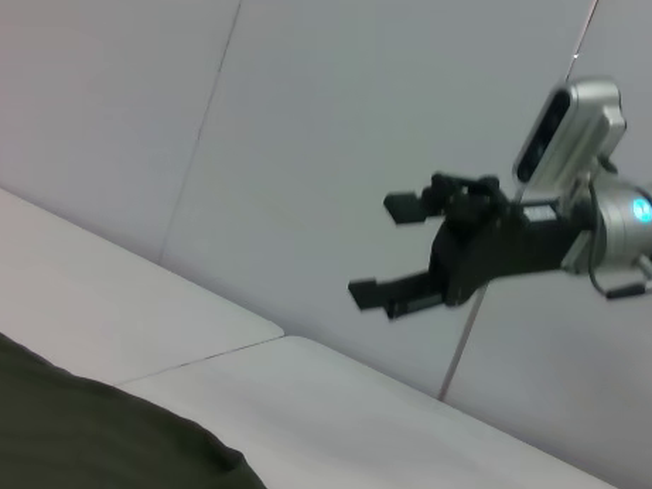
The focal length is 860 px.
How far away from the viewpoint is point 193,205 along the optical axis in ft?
3.327

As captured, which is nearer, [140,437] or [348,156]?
[140,437]

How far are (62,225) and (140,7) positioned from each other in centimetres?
27.9

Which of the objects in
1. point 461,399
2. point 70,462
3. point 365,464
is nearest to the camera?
point 70,462

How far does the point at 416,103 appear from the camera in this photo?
0.905 metres

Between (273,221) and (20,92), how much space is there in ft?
1.267

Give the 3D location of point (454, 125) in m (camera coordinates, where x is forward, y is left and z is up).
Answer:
(0.891, -0.134, 0.124)

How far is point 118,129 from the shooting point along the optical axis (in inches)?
41.24

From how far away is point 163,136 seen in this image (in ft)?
3.361

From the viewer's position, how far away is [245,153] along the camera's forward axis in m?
0.985

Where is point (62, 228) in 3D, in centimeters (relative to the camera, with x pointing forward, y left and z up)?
(104.0, 31.5, 2.0)

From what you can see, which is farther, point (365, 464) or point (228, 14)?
point (228, 14)

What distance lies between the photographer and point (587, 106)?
542mm

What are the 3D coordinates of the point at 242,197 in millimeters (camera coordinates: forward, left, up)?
(989, 96, 55)

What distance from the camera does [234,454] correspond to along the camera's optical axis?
1.947 feet

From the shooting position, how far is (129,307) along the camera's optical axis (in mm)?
850

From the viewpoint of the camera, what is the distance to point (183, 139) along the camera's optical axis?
101.5 cm

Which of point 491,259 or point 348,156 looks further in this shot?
point 348,156

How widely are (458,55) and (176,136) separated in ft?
1.144

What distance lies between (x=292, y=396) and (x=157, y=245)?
34.0cm

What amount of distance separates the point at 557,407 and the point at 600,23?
38.0cm

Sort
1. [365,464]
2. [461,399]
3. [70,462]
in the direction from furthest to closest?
[461,399]
[365,464]
[70,462]

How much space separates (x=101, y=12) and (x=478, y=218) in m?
0.667
